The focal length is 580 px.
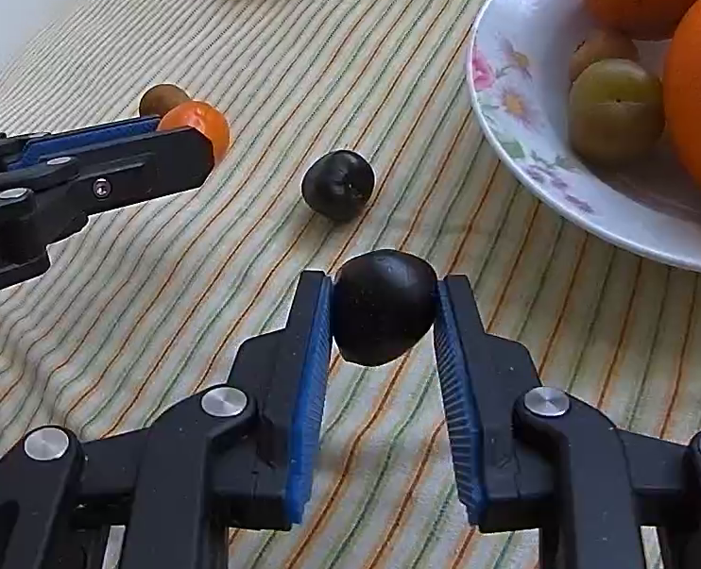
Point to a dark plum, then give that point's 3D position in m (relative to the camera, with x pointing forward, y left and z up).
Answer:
(384, 307), at (0.115, -0.006, -0.005)

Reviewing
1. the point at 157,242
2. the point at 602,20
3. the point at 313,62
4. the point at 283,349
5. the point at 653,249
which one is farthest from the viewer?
the point at 313,62

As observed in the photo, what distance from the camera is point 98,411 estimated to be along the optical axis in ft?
0.602

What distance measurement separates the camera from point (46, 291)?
223 millimetres

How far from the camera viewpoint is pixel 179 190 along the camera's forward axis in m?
0.164

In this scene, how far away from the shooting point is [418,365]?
16.4 centimetres

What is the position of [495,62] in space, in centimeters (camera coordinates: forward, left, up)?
(18.0, -4.9, 7.3)

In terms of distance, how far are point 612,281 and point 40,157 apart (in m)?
0.177

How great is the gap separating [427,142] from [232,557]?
0.155 m

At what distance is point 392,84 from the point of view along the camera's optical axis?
0.232m

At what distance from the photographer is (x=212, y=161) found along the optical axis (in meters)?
0.169

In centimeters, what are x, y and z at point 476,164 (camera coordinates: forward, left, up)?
(19.8, -4.4, 4.1)

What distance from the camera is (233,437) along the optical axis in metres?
0.081

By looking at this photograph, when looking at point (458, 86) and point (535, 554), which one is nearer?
point (535, 554)

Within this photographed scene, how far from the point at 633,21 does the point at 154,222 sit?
0.637 ft

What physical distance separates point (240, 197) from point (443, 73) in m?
0.097

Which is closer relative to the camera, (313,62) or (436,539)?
(436,539)

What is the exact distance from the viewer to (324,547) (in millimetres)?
144
